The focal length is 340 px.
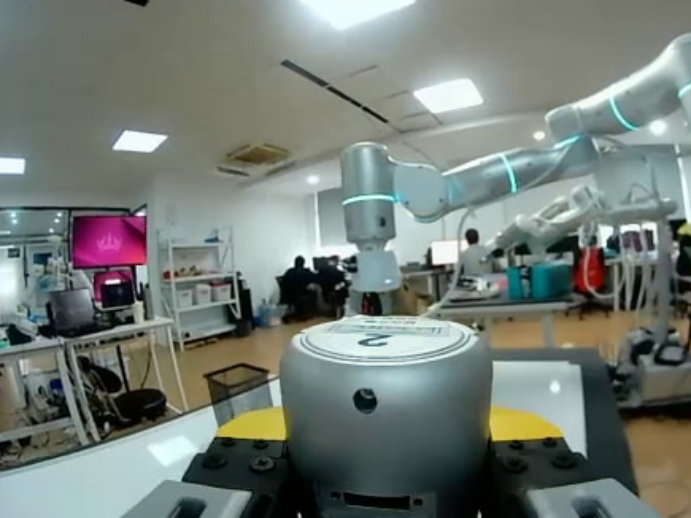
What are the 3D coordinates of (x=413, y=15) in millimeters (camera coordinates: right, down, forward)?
(396, -1676, 1826)

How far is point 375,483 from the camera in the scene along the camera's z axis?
0.063 m

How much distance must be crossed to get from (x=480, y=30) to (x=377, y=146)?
7.138 ft

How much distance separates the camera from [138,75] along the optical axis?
206.7 cm

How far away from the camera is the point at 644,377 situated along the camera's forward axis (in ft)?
3.879

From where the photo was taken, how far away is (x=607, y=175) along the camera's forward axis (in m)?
3.740

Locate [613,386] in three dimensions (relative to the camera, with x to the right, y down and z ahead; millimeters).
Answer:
(1632, 808, 1481)

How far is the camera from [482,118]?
11.596ft

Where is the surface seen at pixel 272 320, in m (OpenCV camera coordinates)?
(-1.257, 1.026, 5.578)

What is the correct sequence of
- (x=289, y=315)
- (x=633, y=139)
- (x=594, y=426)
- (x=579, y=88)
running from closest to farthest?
1. (x=594, y=426)
2. (x=579, y=88)
3. (x=633, y=139)
4. (x=289, y=315)

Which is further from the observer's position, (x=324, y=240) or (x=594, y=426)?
(x=324, y=240)

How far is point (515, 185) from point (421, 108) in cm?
318.8

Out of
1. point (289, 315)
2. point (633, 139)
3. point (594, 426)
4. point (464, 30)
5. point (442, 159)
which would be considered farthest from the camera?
point (289, 315)

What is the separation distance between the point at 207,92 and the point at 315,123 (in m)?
1.376

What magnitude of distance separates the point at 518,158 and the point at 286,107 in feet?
9.941

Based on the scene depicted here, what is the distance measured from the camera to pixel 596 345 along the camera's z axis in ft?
7.755

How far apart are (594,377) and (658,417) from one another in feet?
5.175

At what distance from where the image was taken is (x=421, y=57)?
2388mm

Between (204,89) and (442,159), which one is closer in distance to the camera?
(204,89)

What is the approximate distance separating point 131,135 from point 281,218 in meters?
3.362

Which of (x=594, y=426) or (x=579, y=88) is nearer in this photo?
(x=594, y=426)

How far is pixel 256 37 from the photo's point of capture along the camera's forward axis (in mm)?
1965

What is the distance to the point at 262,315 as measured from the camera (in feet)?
18.244
